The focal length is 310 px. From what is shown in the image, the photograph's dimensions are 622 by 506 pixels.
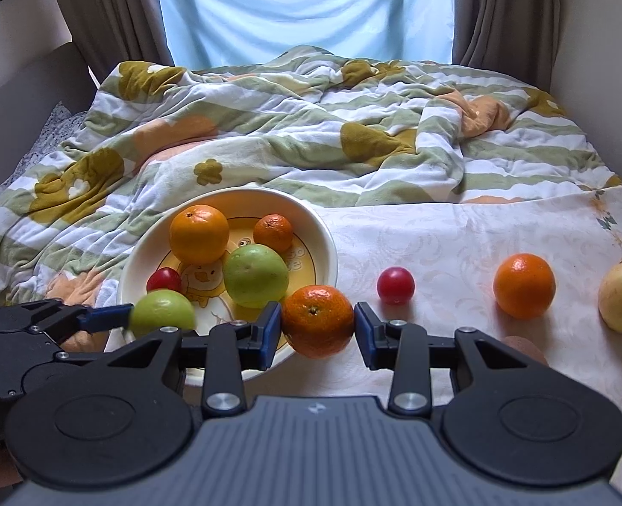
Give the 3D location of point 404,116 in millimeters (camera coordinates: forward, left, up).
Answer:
(733, -239, 343)

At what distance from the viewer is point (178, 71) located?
785mm

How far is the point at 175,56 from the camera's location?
1.194 metres

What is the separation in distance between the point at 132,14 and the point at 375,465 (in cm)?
150.3

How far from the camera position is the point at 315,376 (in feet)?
0.736

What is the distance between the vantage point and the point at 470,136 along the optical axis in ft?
2.229

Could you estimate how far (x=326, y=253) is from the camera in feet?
0.832

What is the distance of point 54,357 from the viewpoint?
118 millimetres

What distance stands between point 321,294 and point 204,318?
0.162 meters

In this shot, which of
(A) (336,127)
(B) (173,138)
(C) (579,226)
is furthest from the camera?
(B) (173,138)

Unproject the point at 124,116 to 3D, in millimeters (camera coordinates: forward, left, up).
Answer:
(799, 581, 414)

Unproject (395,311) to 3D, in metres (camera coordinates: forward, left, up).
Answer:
(0.249, -0.068, -0.048)

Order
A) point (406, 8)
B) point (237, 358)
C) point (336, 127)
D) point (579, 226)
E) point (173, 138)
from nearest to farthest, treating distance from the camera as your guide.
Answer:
point (237, 358) < point (579, 226) < point (336, 127) < point (173, 138) < point (406, 8)

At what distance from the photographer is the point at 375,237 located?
298 mm

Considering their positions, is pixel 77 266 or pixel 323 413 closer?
pixel 323 413

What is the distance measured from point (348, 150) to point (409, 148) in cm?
13.0

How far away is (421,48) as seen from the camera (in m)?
1.153

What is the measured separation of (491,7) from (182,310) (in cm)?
137.8

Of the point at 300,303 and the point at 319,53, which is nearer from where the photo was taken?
the point at 300,303

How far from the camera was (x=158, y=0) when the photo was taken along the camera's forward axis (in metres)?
0.885

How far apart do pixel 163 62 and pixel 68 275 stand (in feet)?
3.404

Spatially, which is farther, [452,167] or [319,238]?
[452,167]

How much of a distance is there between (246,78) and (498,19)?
39.94 inches
